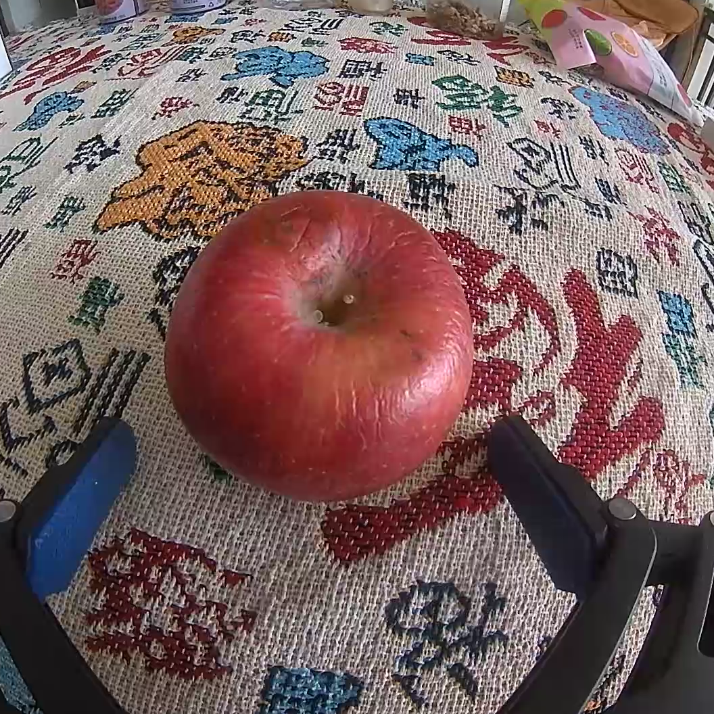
Right or left: which direction should I push the patterned woven cloth at pixel (642,321) to close its gap with the photo's centre line? left
Starting from the middle of the photo, should the arm slide left or right to avoid the patterned woven cloth at pixel (642,321)? left
